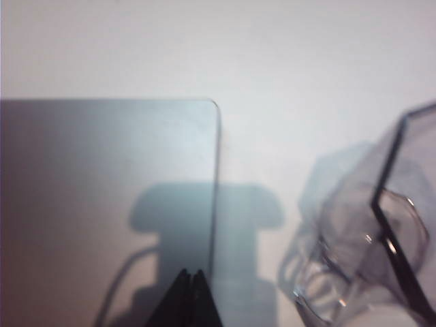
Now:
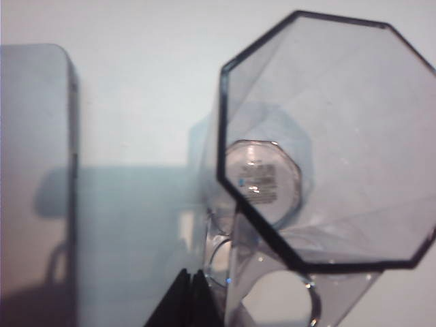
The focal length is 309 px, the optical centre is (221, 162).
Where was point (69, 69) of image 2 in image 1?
[218, 120]
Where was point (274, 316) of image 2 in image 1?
out of view
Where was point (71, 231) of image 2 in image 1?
[210, 261]
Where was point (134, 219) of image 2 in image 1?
[259, 257]
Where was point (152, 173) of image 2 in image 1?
[278, 216]
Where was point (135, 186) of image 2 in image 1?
[262, 226]
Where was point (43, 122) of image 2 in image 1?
[196, 164]
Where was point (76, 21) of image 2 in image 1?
[222, 77]
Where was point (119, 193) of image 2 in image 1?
[248, 230]
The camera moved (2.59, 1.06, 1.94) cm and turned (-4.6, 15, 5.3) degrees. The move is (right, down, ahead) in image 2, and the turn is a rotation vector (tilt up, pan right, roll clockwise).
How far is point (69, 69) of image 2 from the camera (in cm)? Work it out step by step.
Match in image 1: (218, 120)
Lens distortion: small
With the camera's turn undone = (218, 120) rotated by (4.6, -15, -5.3) degrees = (129, 96)
Disparity in x = 129 - 69 = 60 px
Pixels from centre = 129 - 221 = -92 px
Depth = (focal length * move right - pixels from centre * move ahead) / disparity = (309 * 2.59 - (-92) * 1.94) / 60 = (800.31 - (-178.48)) / 60 = 978.79 / 60 = 16.3 cm
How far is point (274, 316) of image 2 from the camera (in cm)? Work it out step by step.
Match in image 1: out of view, so can't triangulate
Estimated depth ≈ 17.3 cm
